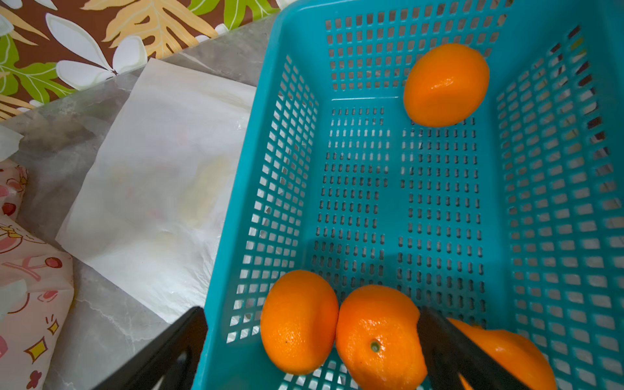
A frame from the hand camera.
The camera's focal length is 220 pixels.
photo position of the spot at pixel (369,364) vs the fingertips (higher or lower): lower
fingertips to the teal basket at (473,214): 21.0 centimetres
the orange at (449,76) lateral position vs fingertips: 12.5 centimetres right
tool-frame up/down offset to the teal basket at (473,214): 2.8 centimetres down
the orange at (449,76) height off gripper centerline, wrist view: 8.9 centimetres up
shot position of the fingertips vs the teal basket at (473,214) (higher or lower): lower
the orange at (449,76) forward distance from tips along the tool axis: 16.2 centimetres
